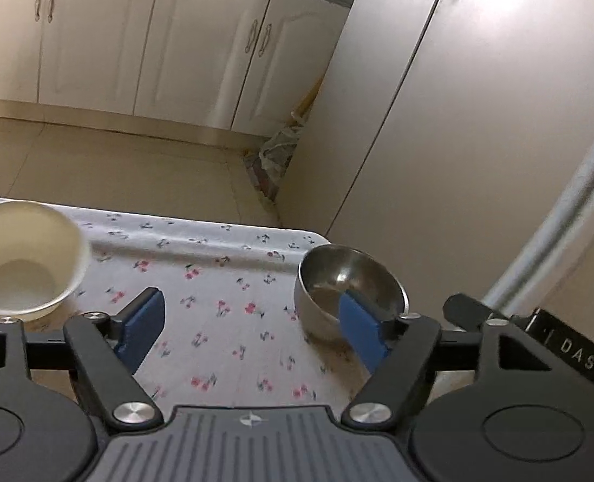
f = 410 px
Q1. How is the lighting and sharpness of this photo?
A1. Dim indoor light, slightly soft

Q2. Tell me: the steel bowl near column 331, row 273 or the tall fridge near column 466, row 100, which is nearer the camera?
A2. steel bowl

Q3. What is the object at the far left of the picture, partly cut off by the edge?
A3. It is a cream-coloured bowl or cup.

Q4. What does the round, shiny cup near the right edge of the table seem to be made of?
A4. Shiny metal, probably steel

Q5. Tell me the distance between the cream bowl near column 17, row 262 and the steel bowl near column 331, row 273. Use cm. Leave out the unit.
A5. 24.5

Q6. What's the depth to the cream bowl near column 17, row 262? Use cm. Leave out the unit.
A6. 24.6

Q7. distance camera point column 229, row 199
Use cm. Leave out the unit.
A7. 129.0

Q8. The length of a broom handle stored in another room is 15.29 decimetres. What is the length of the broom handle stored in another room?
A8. The broom handle is 15.29 decimetres long.

